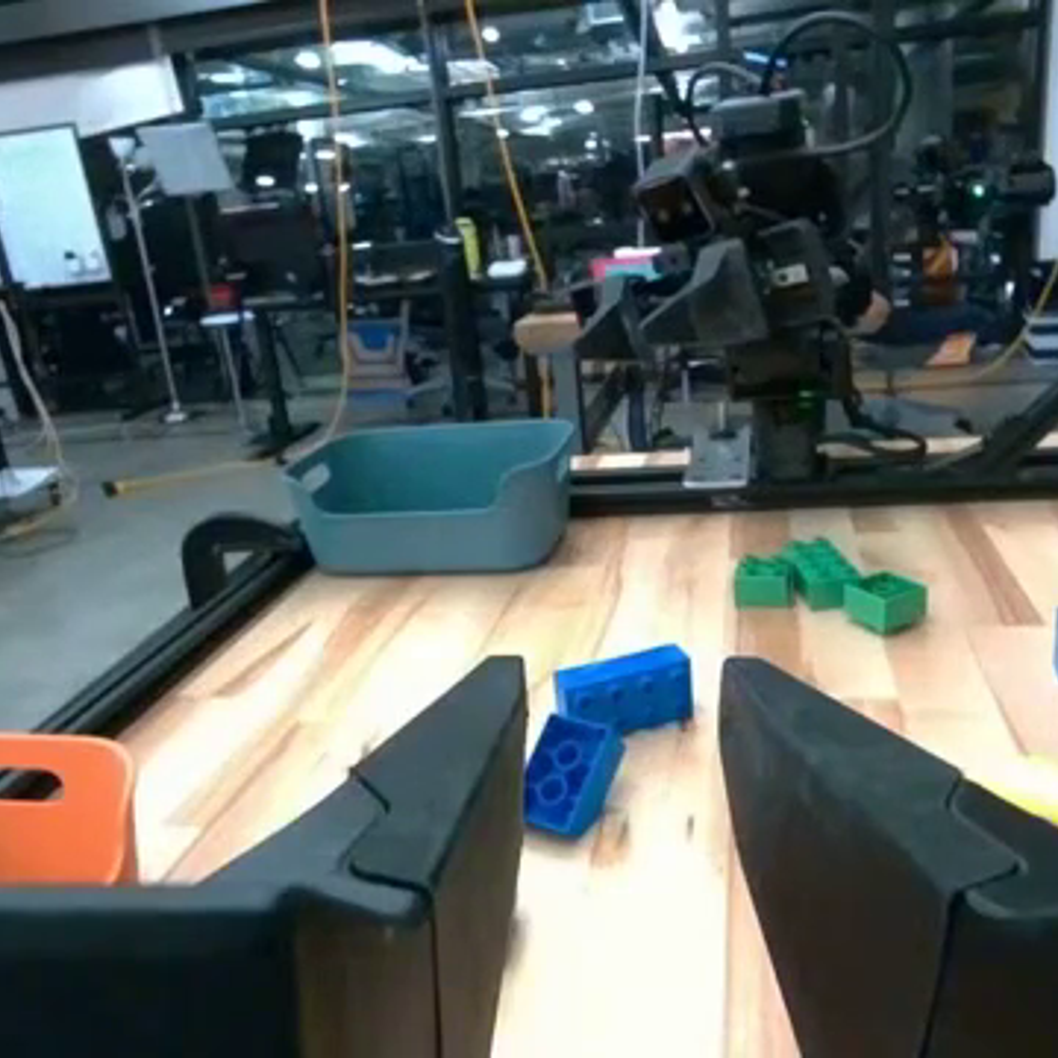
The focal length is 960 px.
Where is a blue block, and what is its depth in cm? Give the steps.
Pixel: (577, 747)
Opposite edges: (548, 829), (587, 725)
Size in the image = √((587 − 548)² + (829 − 725)²) = 111 px
Physical size ≈ 4.7 cm
Depth = focal length × physical size ÷ size in the image = 960 × 4.7 ÷ 111 = 40.6 cm
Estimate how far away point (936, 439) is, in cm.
80.7
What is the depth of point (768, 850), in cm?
8.9
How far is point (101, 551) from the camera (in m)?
3.919
